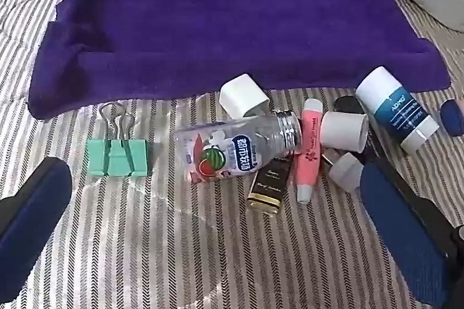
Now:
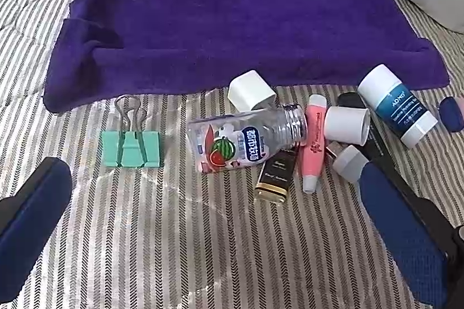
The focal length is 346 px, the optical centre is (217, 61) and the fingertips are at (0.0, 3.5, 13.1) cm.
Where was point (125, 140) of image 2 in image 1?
[111, 148]
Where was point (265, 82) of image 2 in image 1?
[259, 86]
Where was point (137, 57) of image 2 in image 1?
[126, 60]
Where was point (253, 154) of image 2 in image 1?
[244, 164]
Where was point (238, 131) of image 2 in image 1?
[229, 139]
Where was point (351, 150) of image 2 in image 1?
[349, 157]
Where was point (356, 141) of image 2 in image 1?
[354, 148]
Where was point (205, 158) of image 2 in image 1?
[194, 168]
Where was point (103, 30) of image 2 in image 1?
[90, 32]
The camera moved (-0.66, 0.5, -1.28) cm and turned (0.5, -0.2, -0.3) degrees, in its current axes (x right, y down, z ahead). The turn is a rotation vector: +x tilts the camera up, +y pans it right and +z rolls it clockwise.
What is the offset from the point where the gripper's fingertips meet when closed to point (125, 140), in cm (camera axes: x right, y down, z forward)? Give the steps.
Match in image 1: (111, 148)
Lens distortion: too large to triangulate
Depth by eye ≈ 23.5 cm
Right of the camera ≈ -6.5 cm
Down from the camera ≈ 5.6 cm
Offset = (right, down, depth) − fingertips = (-6.5, 5.6, 23.5) − (0.0, 3.5, 13.1) = (-6.5, 2.1, 10.4) cm
Between the fingers? no
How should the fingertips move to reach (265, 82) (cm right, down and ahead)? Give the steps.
Match in image 1: (259, 86)
Lens distortion: small
Without the rotation = (259, 86) rotated by (-0.5, 0.2, 0.3) degrees = (260, 89)
Parallax in y = 89 − 82 = 7 px, too small to triangulate
Depth by eye ≈ 29.6 cm
Right of the camera = (x − centre x) × depth ÷ focal length = (265 − 217) × 29.6 ÷ 346 = 4.1 cm
Down from the camera = (y − centre y) × depth ÷ focal length = (82 − 61) × 29.6 ÷ 346 = 1.8 cm
Offset = (right, down, depth) − fingertips = (4.1, 1.8, 29.6) − (0.0, 3.5, 13.1) = (4.1, -1.7, 16.5) cm
Between the fingers? no
